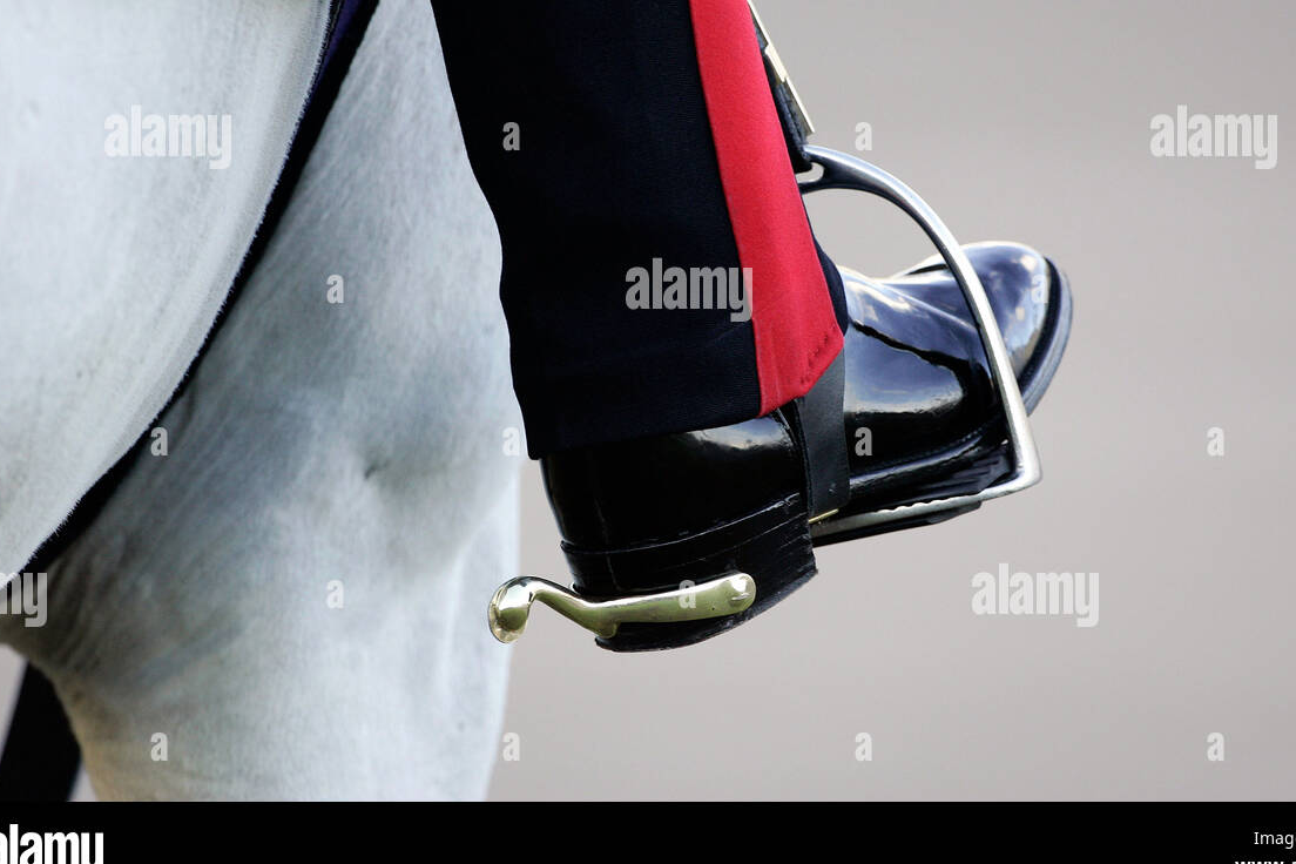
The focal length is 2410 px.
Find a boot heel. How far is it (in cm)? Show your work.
Location: (700, 565)
Opposite edges: (581, 595), (810, 544)
Apparent span = √((810 − 581)² + (595 − 544)²) = 235 px
Actual span ≈ 9.6 cm
Distance = focal length × actual span / apparent span = 2410 × 9.6 / 235 = 98.5 cm
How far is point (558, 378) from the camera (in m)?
0.93
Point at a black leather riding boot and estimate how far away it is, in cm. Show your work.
Location: (815, 450)
Opposite edges: (504, 638), (1066, 285)
Apparent span = √((1066 − 504)² + (638 − 285)²) = 664 px
Actual span ≈ 27.9 cm
Distance = focal length × actual span / apparent span = 2410 × 27.9 / 664 = 101.3 cm
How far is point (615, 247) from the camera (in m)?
0.92
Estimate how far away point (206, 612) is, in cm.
114.4
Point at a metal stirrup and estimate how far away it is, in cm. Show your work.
Location: (978, 310)
Opposite edges: (877, 166), (990, 499)
Apparent span = √((990 − 877)² + (499 − 166)²) = 352 px
Actual span ≈ 15.6 cm
Distance = focal length × actual span / apparent span = 2410 × 15.6 / 352 = 106.8 cm
